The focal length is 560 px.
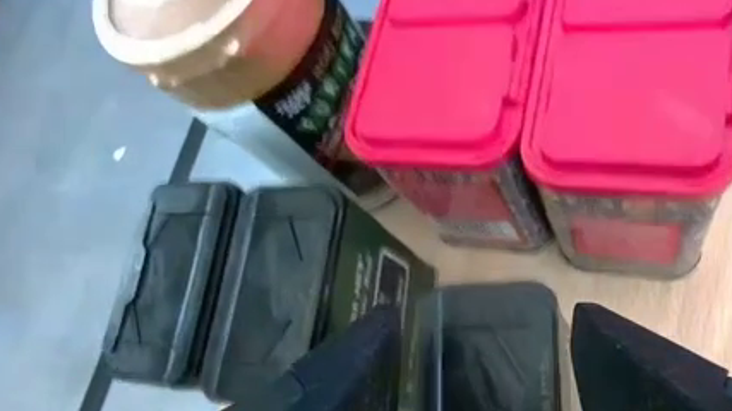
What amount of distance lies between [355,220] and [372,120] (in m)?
0.026

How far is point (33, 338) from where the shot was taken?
163.0 centimetres

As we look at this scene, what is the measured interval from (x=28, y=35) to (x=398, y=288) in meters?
2.506

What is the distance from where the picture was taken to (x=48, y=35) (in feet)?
7.167

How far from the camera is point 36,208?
1.833 m

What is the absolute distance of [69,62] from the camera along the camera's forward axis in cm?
206.4

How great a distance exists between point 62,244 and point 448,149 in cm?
182.8

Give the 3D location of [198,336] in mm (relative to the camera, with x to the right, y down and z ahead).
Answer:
(-43, 34, 146)

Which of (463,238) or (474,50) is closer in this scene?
(474,50)

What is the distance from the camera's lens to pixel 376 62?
15.4 cm

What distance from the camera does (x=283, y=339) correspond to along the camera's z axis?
0.438 ft

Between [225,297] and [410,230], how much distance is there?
93 millimetres

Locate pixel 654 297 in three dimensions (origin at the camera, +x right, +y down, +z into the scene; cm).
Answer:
(9.7, 3.1, 17.5)

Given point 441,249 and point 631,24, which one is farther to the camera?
point 441,249

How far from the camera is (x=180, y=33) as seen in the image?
14.5 centimetres

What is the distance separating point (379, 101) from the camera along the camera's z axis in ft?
0.487

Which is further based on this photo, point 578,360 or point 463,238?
point 463,238
